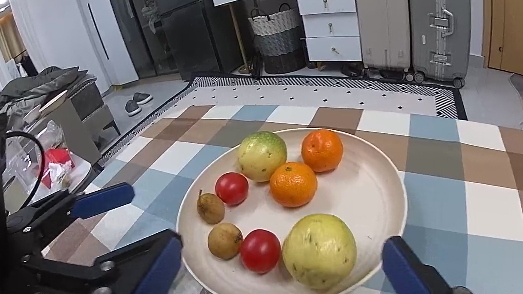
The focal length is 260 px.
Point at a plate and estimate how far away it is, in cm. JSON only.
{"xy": [363, 192], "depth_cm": 25.9}
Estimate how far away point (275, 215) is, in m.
0.264
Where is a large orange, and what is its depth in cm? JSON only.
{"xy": [294, 180], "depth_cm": 24.8}
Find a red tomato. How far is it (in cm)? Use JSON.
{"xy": [261, 247], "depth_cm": 20.5}
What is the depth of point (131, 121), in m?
2.085
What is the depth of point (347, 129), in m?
0.356
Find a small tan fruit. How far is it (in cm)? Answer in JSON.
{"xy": [225, 238], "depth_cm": 22.2}
